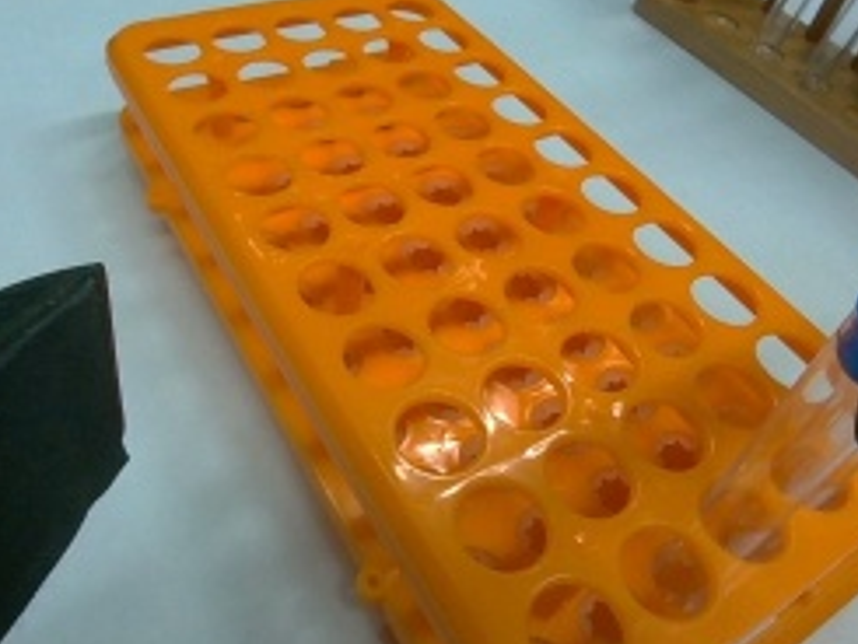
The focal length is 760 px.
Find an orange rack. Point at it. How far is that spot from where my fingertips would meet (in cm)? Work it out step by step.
Where the fingertips would meet: at (481, 318), depth ≈ 11.4 cm
Orange rack: at (523, 355), depth ≈ 17.4 cm
Ahead = object depth − fingertip depth = 17.4 − 11.4 = 6.0 cm
Right of the fingertips ≈ 1.5 cm
Down from the fingertips ≈ 1.3 cm
Distance = √(ahead² + right² + down²) = √(6.0² + 1.5² + 1.3²) = 6.3 cm
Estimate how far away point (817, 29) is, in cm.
38.9
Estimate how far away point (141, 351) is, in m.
0.22
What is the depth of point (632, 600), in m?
0.14
